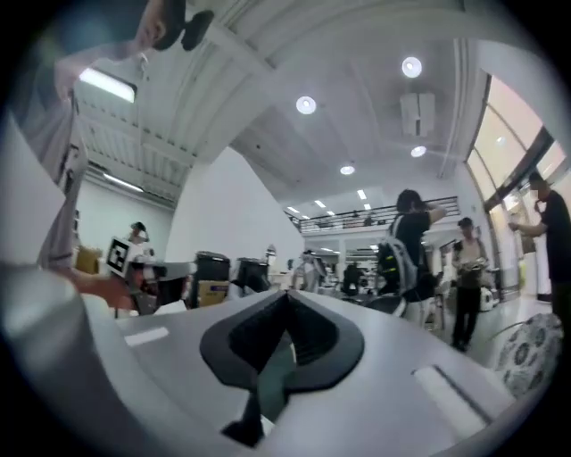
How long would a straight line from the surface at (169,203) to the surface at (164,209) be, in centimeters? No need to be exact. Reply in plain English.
The real-world distance between the surface at (169,203) and the surface at (164,209) is approximately 26 cm.
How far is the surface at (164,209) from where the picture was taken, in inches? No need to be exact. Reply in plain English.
The depth of the surface at (164,209) is 143 in.
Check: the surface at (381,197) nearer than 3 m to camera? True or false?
false
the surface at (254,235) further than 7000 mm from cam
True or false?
false
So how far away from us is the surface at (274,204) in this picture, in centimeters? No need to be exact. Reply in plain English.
In this image, the depth of the surface at (274,204) is roughly 406 cm.
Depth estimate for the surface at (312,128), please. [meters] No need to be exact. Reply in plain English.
The camera is separated from the surface at (312,128) by 4.44 m.
